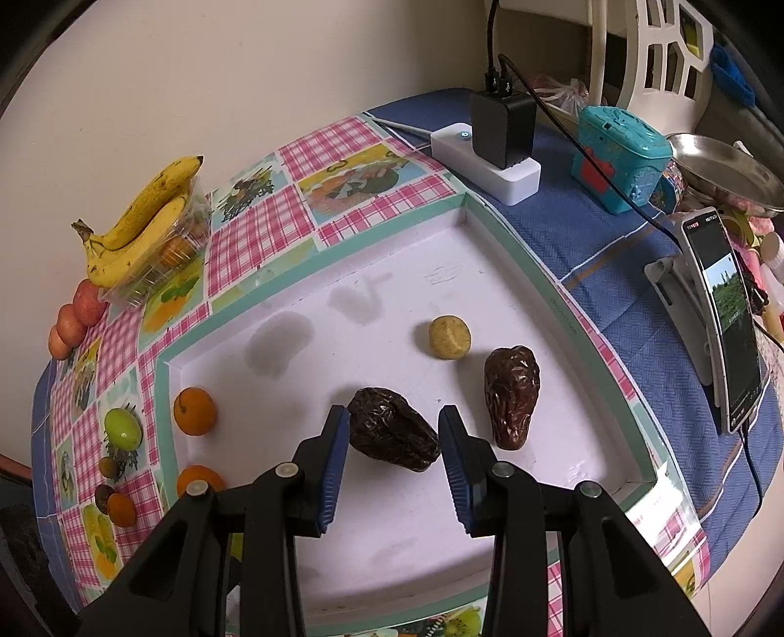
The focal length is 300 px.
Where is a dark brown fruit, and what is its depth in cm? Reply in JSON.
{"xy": [510, 368], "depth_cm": 13.9}
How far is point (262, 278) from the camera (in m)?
0.241
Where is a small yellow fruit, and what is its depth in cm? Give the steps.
Position in the image: (450, 337)
Edge pixels: (447, 315), (452, 359)
Span in pixels = sqrt((452 - 447)**2 + (359 - 315)**2) = 44 px
Actual span ~ 2.5 cm
Distance from the camera = focal length * actual span / span in pixels = 300 * 2.5 / 44 = 17.0 cm
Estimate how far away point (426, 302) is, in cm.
20.1
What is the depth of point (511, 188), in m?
0.218
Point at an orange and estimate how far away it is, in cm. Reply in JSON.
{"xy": [194, 407], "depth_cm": 17.8}
